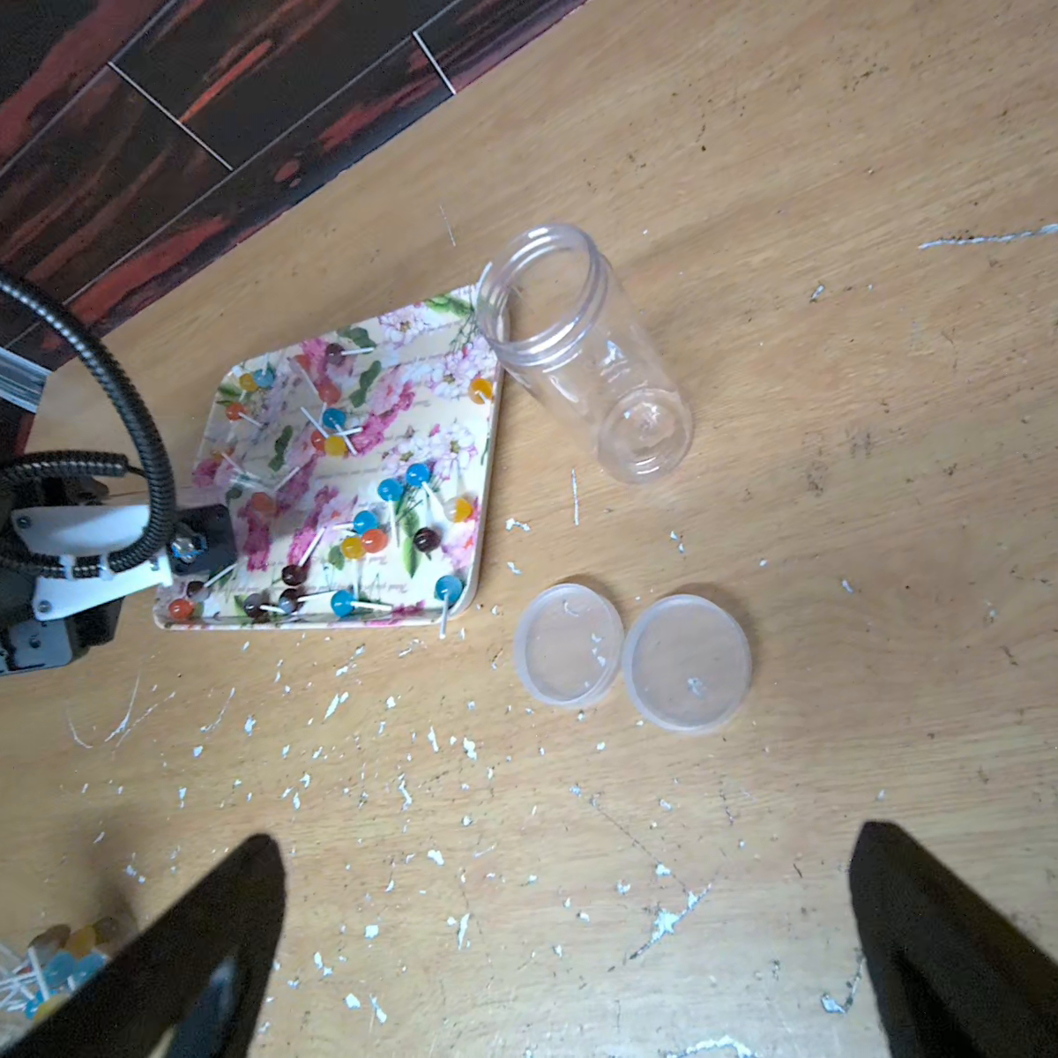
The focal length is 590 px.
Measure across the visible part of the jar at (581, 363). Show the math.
True size ≈ 12.4 cm
Opposite edges: (514, 240), (647, 481)
Apparent size = √((647 − 514)² + (481 − 240)²) = 275 px
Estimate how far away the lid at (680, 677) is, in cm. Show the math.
True size ≈ 5.5 cm
Opposite edges: (657, 724), (716, 606)
Apparent size = √((716 − 657)² + (724 − 606)²) = 132 px
Distance from the camera = focal length × true size ÷ apparent size = 590 × 5.5 ÷ 132 = 24.6 cm
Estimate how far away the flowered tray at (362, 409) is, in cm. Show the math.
True size ≈ 21.7 cm
Opposite edges: (327, 333), (327, 628)
Apparent size = 628 − 333 = 295 px
Distance from the camera = focal length × true size ÷ apparent size = 590 × 21.7 ÷ 295 = 43.4 cm
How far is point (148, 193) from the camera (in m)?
0.594
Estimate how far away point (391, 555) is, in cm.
36.5
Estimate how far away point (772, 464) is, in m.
0.275
